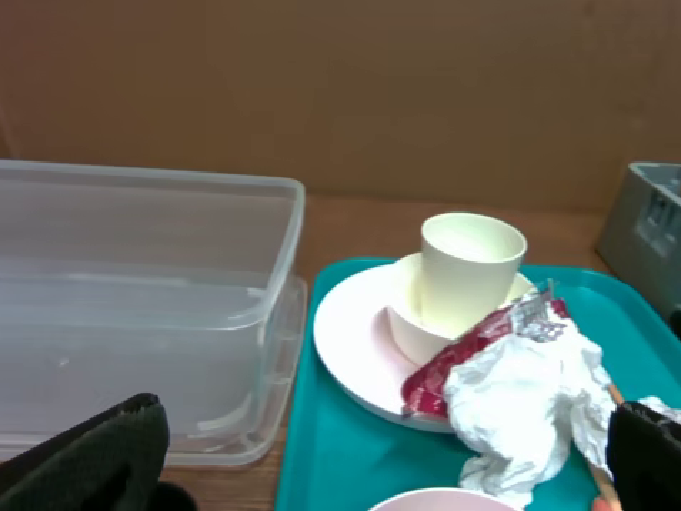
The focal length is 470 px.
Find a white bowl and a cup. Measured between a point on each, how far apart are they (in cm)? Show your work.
White bowl: pixel (421, 341), depth ≈ 31.5 cm
Cup: pixel (468, 284), depth ≈ 31.0 cm
Difference in the image plane ≈ 5.0 cm
Depth difference = 31.5 - 31.0 = 0.5 cm
Distance = √(difference in the image plane² + depth difference²) = √(5.0² + 0.5²) = 5.0 cm
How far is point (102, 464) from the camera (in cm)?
7.4
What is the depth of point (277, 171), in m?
0.605
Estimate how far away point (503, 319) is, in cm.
27.3
